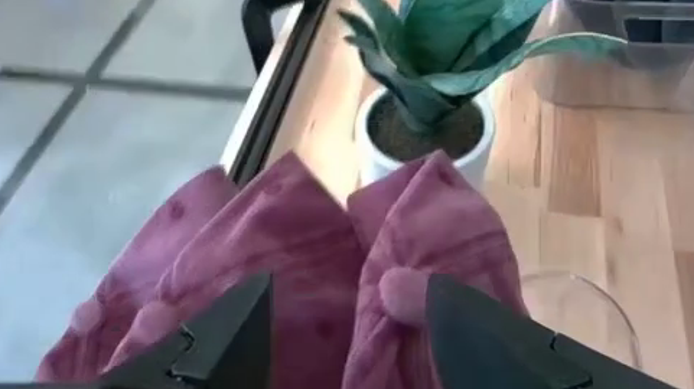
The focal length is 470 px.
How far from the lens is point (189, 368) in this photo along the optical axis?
2.37 inches

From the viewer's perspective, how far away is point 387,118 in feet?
1.136

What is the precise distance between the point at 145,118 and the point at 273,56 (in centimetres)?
139.1

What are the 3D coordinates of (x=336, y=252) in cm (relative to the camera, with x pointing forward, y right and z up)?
(19.3, -0.4, -2.4)

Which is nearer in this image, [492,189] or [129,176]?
[492,189]

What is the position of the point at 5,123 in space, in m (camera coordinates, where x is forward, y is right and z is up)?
(1.780, -1.363, 0.286)

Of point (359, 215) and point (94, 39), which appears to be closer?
point (359, 215)

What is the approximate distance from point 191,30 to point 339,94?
180.0 cm

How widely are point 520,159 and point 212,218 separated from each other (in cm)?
29.1

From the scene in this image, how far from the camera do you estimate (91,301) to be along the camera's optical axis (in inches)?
8.46

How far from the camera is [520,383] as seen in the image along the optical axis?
0.070 metres

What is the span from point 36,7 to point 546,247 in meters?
2.742

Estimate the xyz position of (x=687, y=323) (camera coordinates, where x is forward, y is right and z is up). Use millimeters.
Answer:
(315, 224, -85)

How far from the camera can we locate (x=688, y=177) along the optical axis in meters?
0.378

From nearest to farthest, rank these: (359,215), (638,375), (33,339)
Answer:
(638,375)
(359,215)
(33,339)

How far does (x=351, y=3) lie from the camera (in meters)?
0.559

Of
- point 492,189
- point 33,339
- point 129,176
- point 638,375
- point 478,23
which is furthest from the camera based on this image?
point 129,176

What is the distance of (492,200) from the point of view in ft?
1.262

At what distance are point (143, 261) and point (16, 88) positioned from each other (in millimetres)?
2190

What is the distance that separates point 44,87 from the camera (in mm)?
1885

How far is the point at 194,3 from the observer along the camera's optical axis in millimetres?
2152

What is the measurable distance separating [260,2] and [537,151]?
329 millimetres

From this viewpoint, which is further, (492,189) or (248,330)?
(492,189)
